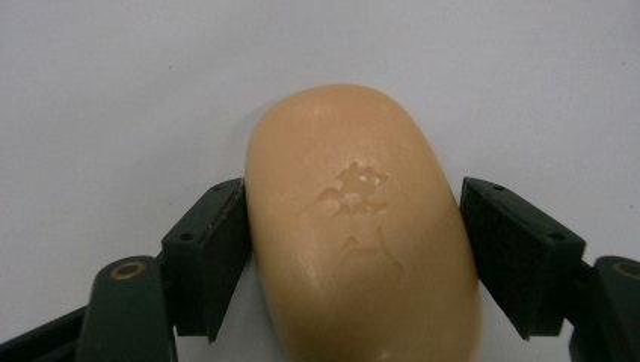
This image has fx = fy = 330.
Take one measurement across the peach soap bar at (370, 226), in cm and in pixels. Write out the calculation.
True span ≈ 5.2 cm
Endpoints: (254, 243), (459, 214)
Span in pixels = √((459 - 254)² + (243 - 214)²) = 207 px
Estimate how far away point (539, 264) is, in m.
0.065
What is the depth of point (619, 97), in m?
0.127
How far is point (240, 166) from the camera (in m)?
0.112
